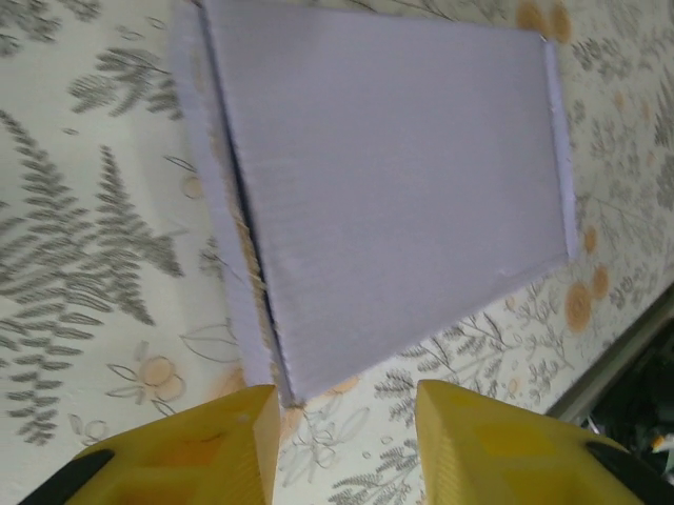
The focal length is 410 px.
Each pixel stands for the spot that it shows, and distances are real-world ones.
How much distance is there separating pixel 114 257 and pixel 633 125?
433 mm

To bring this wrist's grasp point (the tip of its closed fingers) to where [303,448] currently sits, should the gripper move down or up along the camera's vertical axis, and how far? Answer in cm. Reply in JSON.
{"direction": "down", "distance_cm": 5.0}

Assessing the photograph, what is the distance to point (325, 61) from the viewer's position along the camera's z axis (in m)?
0.14

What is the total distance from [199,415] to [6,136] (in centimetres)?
10.6

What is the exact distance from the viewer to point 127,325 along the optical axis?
0.14 m

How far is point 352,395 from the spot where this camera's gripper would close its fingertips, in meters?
0.10

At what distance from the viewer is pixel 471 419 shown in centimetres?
7.1

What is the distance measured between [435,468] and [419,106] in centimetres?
13.7

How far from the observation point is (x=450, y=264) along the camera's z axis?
0.18 m

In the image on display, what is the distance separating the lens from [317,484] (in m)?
0.18

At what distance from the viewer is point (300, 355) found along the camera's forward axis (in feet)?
0.45

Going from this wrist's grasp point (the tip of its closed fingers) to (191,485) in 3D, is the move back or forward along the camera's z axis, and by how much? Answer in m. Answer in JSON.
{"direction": "back", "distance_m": 0.037}

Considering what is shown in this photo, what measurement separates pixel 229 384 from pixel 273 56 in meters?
0.12

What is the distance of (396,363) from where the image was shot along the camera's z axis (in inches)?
8.13

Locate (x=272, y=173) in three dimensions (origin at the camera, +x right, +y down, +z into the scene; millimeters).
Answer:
(-22, -26, 131)

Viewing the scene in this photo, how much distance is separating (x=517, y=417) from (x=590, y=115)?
0.33 m

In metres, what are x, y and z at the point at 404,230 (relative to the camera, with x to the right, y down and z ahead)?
(0.026, -0.009, 0.164)

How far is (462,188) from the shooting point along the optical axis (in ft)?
0.61

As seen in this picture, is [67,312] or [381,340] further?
[381,340]

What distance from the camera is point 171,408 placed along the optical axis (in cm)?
14.6

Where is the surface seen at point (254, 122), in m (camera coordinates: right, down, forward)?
(-0.027, -0.041, 0.128)

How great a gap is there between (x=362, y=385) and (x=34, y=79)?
171 mm

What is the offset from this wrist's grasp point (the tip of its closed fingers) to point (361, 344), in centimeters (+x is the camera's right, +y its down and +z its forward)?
(0.6, -0.1, 5.7)

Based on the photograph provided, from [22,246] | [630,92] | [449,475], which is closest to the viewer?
[449,475]

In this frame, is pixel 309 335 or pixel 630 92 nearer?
pixel 309 335

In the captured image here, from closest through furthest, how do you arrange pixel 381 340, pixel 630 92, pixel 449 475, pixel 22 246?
pixel 449 475 < pixel 22 246 < pixel 381 340 < pixel 630 92

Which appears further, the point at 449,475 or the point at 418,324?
the point at 418,324
